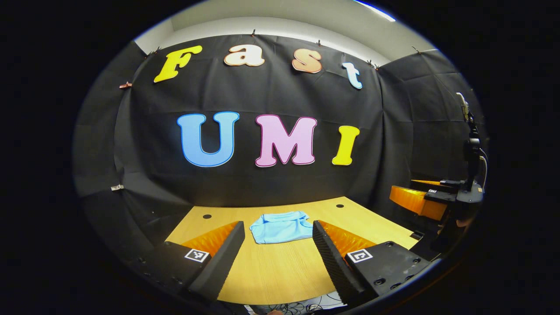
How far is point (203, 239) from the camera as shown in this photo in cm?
8.9

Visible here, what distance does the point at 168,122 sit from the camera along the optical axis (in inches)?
21.56

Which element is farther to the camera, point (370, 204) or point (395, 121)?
point (370, 204)

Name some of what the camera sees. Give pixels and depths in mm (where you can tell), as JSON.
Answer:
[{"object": "light blue shirt", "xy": [281, 227], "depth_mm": 624}, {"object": "wooden table", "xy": [280, 271]}]

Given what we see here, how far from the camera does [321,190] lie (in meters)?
0.914

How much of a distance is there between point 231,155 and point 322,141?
530mm

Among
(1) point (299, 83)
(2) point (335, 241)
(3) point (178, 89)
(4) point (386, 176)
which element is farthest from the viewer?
(4) point (386, 176)

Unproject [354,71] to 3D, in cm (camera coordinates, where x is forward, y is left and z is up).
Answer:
(76.7, -55.3, 78.4)

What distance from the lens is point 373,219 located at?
601 mm

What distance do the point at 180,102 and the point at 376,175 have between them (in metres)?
1.434

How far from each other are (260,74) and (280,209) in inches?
36.25

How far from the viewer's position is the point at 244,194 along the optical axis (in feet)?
2.561

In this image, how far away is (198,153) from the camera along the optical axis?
2.078 feet

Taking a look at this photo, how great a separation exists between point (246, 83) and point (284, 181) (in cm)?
67.4

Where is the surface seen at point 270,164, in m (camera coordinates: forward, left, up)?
(0.762, 0.066, -0.022)

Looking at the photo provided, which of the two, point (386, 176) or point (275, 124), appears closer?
point (275, 124)

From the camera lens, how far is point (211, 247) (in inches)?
3.13

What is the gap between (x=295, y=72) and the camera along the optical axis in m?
0.713
